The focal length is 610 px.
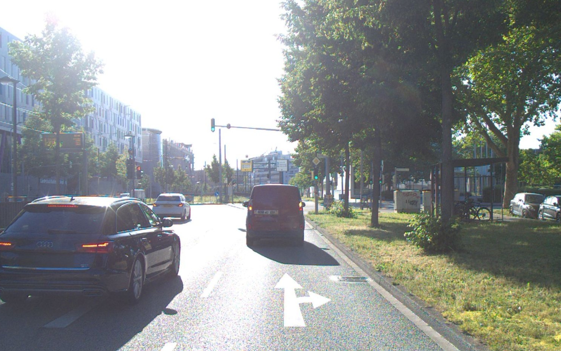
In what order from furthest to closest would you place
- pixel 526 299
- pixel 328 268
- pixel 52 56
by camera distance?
1. pixel 52 56
2. pixel 328 268
3. pixel 526 299

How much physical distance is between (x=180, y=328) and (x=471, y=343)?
10.9 ft

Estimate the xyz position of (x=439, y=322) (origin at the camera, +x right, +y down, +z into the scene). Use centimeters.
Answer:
(190, 168, 715)

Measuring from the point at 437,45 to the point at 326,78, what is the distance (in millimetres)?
9626

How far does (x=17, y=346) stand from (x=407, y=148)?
1717 cm

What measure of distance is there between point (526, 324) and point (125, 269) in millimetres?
4919

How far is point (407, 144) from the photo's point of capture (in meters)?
22.0

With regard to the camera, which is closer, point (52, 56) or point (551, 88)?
point (52, 56)

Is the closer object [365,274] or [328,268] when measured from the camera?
[365,274]

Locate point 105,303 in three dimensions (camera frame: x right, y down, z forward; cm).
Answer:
(-213, 147, 741)

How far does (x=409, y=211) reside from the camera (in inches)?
1483

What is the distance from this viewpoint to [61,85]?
897 inches

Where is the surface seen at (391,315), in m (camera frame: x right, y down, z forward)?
(1.52, 1.81, 8.19)

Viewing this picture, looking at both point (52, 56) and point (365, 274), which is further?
point (52, 56)

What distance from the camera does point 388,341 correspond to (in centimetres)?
666

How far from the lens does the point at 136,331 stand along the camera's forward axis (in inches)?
278

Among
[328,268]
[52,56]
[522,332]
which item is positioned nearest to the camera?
[522,332]

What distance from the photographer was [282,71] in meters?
32.5

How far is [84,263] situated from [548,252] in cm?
1033

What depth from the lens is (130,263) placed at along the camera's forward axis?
815 cm

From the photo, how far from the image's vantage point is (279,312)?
8247 millimetres

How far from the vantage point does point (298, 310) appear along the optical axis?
8.36 metres

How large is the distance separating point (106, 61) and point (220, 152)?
53.4 m
